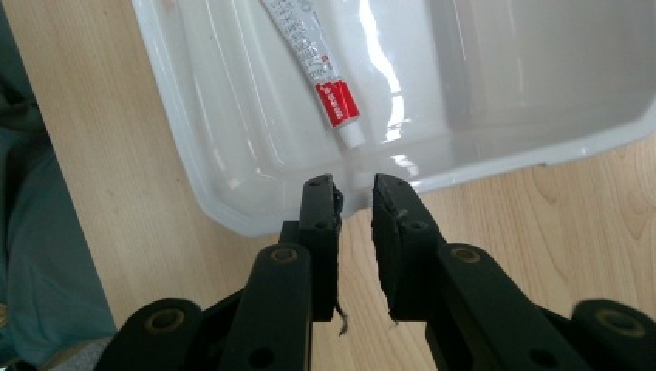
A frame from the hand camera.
* **can see the tube:** Yes
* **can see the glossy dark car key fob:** No
